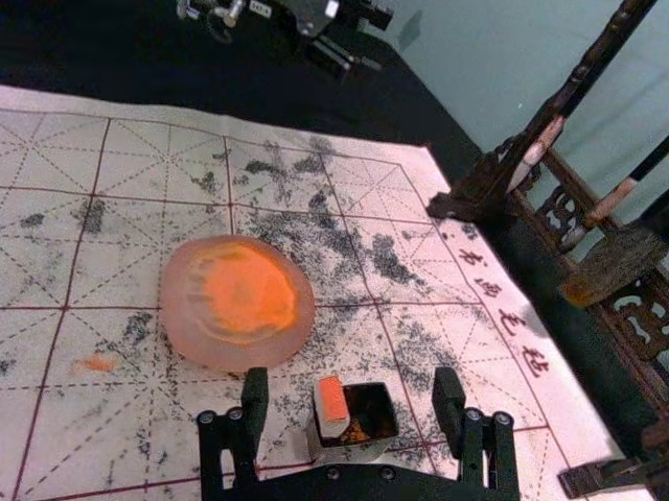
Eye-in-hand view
What distance is the small dark cup at column 350, row 455 from the camera at? around 197 mm
Need depth of the ink dish at column 180, row 332 from the camera. around 231 mm
Which is closer to where the photo was taken from, pixel column 87, row 303 or pixel column 652, row 144? pixel column 87, row 303
